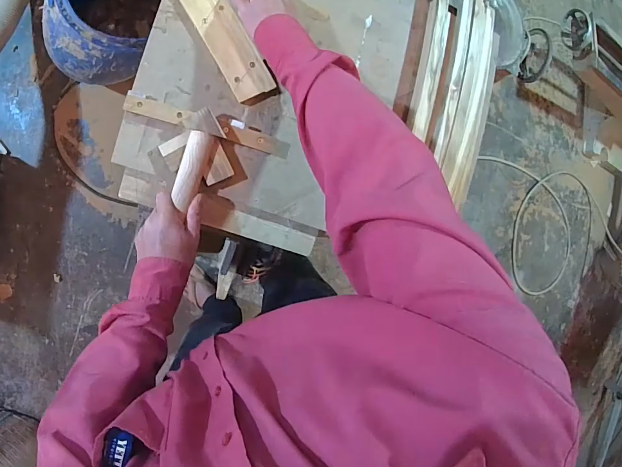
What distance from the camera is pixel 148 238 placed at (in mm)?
541

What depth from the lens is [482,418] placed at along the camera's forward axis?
7.64 inches

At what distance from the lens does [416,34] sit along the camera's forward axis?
0.64 m

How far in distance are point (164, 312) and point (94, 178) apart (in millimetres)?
1070

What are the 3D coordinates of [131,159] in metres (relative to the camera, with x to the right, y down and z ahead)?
(-0.278, -0.118, 0.567)

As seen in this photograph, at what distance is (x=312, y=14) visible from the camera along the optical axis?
59.0cm

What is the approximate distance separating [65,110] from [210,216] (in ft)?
3.42

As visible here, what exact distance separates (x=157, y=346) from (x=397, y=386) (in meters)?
0.33

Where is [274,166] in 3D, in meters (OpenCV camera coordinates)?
(-0.057, -0.105, 0.624)

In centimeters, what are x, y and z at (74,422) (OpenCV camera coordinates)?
(-21.6, 19.2, 30.5)

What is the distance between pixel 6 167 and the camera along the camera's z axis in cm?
120.8

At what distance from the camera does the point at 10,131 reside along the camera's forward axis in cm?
120.1

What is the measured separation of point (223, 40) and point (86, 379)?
0.51 metres

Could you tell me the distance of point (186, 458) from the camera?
0.876ft

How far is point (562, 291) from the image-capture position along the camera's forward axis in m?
1.89

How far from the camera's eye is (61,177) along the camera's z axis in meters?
1.27

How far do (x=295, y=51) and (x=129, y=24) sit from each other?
89.1cm
